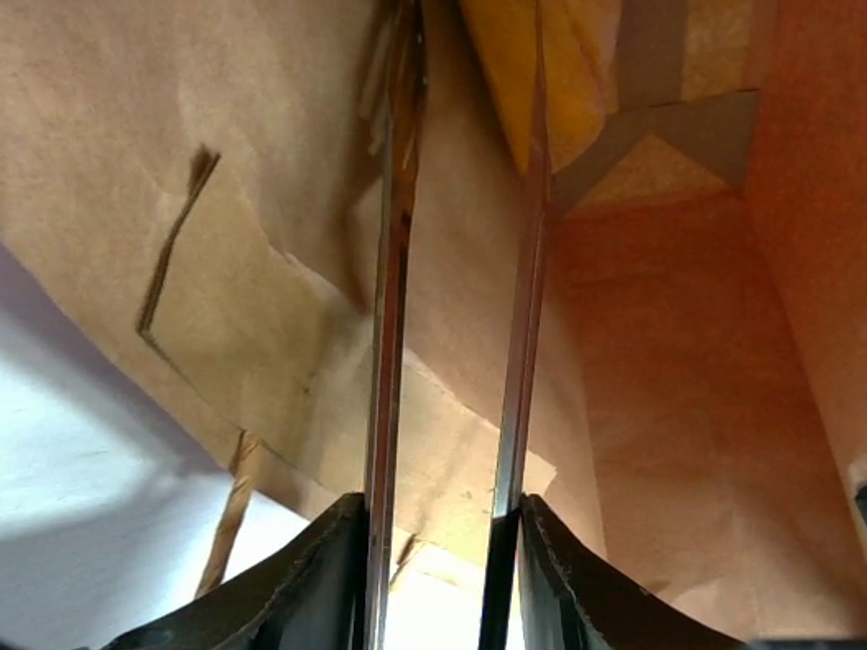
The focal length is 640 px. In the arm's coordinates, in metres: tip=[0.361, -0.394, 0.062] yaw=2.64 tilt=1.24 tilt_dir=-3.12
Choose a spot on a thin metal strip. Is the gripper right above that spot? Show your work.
Thin metal strip: at (403, 83)
Spot straight below the gripper: (326, 480)
Gap right in the image ≈ 0.076 m
Gap up in the image ≈ 0.098 m
Image right, in the arm's axes = (cos(yaw), sin(yaw)) = (cos(2.64), sin(2.64)) = (-0.877, 0.481)
Image up, in the arm's axes = (-sin(yaw), cos(yaw)) = (-0.481, -0.877)
Move = gap right × image right + gap up × image up = 0.076 × (-0.877, 0.481) + 0.098 × (-0.481, -0.877) = (-0.114, -0.049) m
Goal = tip + move = (0.361, -0.394) + (-0.114, -0.049) = (0.247, -0.443) m
Length of the move = √((-0.114)² + (-0.049)²) = 0.124 m
Lined up (within 0.02 m)? 0.124 ≥ 0.02, so no
